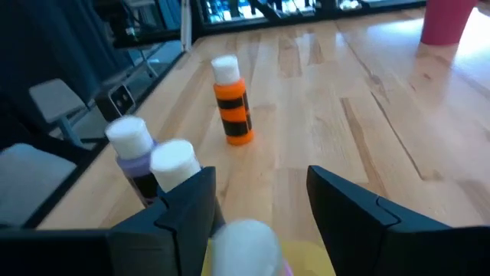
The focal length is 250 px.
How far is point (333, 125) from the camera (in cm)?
30.0
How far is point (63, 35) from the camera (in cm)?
235.3
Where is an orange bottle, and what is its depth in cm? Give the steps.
Location: (230, 89)
Edges: (222, 56), (243, 143)
Size in pixels = √((243 - 222)² + (143 - 56)²) = 89 px
Real size ≈ 10.0 cm
Distance from the camera = focal length × real size / size in pixels = 250 × 10.0 / 89 = 28.1 cm
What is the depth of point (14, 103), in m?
0.765
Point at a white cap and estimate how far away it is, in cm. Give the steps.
Location: (174, 163)
Edges: (154, 173), (193, 150)
Size in pixels = √((193 - 154)² + (173 - 150)²) = 45 px
Real size ≈ 2.4 cm
Distance from the camera = focal length × real size / size in pixels = 250 × 2.4 / 45 = 13.3 cm
